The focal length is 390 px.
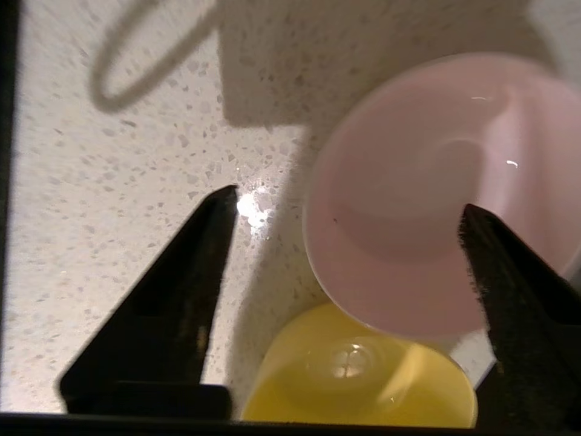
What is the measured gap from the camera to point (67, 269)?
210 mm

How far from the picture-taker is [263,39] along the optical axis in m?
0.18

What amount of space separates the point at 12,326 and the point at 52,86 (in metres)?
0.13

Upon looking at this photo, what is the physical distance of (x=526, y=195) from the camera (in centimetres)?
19.7

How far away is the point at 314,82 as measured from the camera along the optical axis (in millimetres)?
187

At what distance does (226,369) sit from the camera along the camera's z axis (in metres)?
0.24

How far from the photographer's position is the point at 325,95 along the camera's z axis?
0.620 feet

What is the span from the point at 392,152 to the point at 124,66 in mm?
131

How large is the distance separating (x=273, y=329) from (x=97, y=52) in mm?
167

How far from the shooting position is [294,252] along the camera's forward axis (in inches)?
8.57

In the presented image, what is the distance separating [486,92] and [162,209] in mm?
169

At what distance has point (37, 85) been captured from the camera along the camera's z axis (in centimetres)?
18.0

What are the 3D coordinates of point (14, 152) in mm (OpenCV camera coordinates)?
(-127, -30, 188)

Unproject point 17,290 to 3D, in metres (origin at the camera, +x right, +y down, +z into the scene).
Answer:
(-0.140, 0.037, 0.209)

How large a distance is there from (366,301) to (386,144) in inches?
3.12

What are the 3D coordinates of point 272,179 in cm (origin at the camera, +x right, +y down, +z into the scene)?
(-0.9, -2.0, 20.3)

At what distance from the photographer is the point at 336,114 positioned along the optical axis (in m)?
0.19

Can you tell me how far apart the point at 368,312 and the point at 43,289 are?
0.545ft
